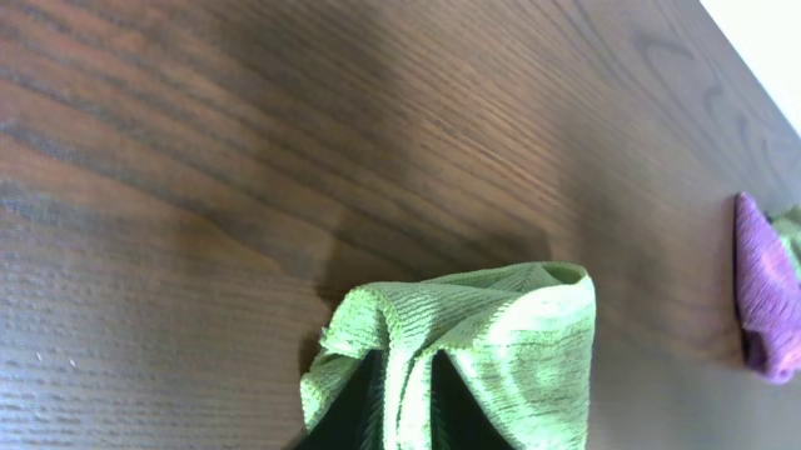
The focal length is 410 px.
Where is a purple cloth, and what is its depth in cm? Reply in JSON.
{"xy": [769, 288], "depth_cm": 40.8}
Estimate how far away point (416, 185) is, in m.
0.203
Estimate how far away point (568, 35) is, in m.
0.281
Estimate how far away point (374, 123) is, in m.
0.191
